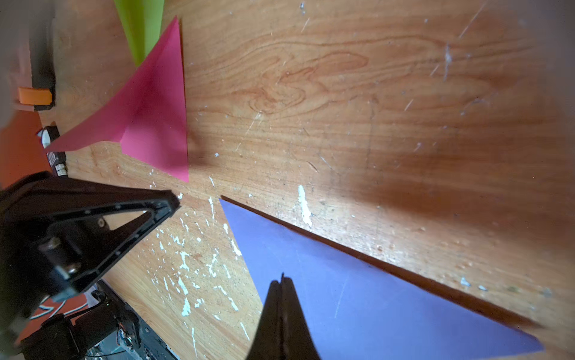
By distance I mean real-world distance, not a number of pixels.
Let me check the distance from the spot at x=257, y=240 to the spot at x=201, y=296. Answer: Around 134 mm.
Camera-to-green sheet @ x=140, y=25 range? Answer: Around 206 mm.
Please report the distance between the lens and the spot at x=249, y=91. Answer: Around 150 mm.
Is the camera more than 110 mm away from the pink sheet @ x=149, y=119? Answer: Yes.
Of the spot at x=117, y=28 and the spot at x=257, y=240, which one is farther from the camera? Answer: The spot at x=117, y=28.
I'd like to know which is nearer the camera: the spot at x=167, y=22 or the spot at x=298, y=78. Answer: The spot at x=298, y=78.
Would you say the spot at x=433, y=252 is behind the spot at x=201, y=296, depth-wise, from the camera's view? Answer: No.
